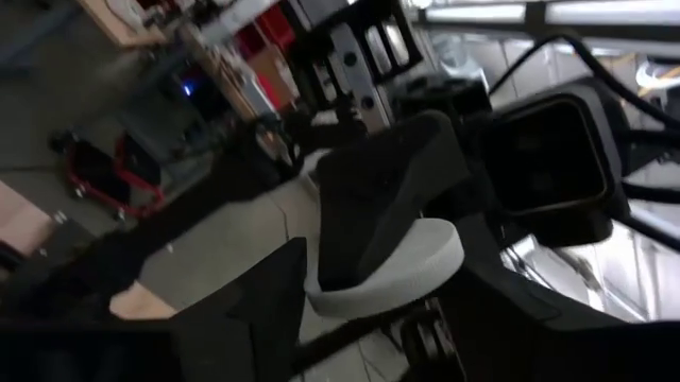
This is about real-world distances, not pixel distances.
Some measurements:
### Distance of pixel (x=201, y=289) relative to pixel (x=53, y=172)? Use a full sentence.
Pixel (x=53, y=172) and pixel (x=201, y=289) are 1.08 m apart.

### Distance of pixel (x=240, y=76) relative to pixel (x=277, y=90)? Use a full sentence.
Pixel (x=277, y=90) and pixel (x=240, y=76) are 0.52 m apart.

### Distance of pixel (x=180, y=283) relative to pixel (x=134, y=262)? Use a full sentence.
Pixel (x=134, y=262) and pixel (x=180, y=283) are 1.87 m apart.

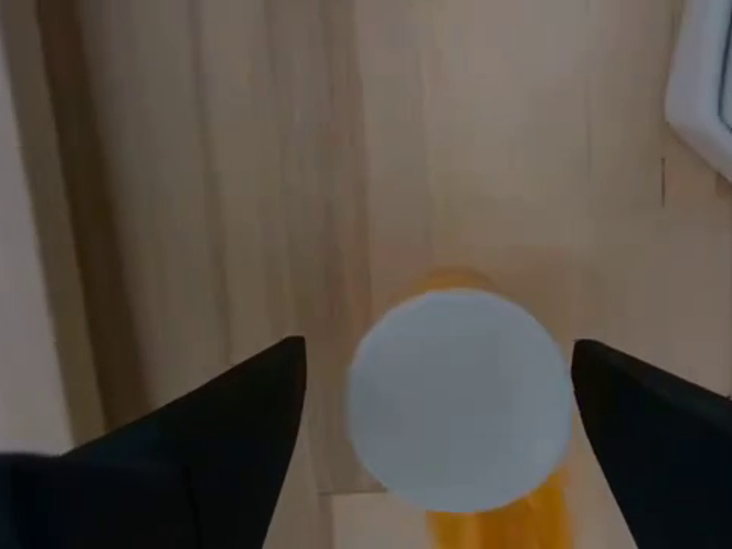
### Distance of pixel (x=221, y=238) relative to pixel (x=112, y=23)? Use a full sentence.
Pixel (x=112, y=23) and pixel (x=221, y=238) are 0.07 m apart.

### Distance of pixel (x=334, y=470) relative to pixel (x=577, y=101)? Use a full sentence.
Pixel (x=577, y=101) and pixel (x=334, y=470) are 0.14 m apart.

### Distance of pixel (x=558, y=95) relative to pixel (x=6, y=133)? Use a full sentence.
Pixel (x=6, y=133) and pixel (x=558, y=95) are 0.15 m apart.

